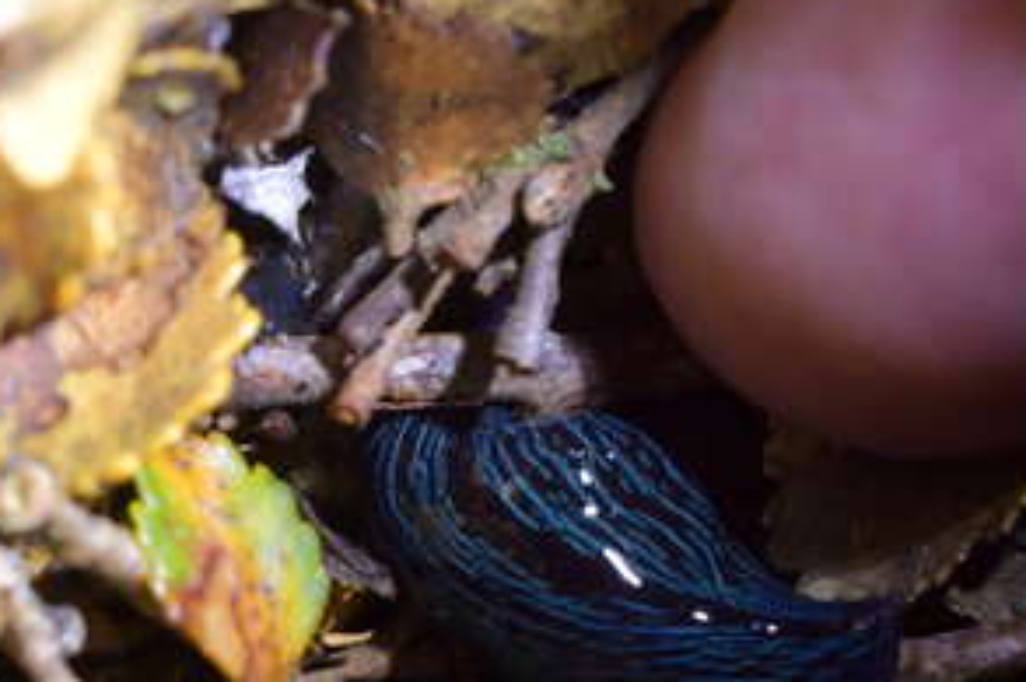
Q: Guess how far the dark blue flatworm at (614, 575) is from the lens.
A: roughly 9.9 cm
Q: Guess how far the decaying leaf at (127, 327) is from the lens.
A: roughly 8.2 cm
